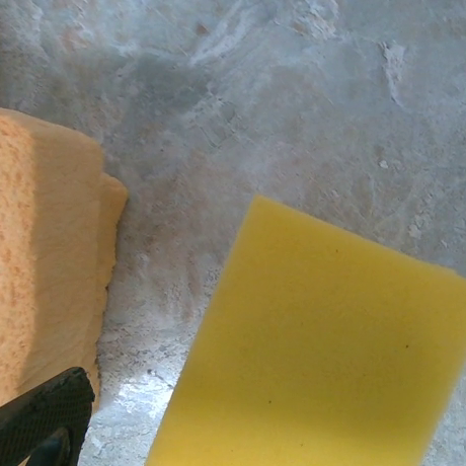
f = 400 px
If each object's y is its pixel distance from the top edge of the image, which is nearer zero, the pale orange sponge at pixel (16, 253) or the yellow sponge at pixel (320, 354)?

the pale orange sponge

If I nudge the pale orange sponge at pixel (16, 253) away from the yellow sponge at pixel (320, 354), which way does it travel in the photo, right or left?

left

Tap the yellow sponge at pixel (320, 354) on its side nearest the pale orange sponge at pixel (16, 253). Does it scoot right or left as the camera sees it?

right

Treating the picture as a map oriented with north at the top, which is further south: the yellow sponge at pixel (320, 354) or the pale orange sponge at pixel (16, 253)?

the yellow sponge

